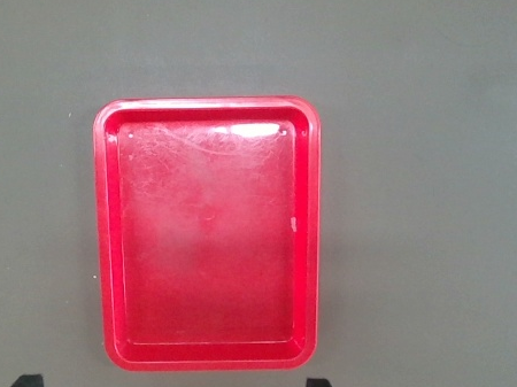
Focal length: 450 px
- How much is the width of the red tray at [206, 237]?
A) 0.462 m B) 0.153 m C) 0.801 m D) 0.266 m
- D
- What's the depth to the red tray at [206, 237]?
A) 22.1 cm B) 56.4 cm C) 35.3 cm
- B
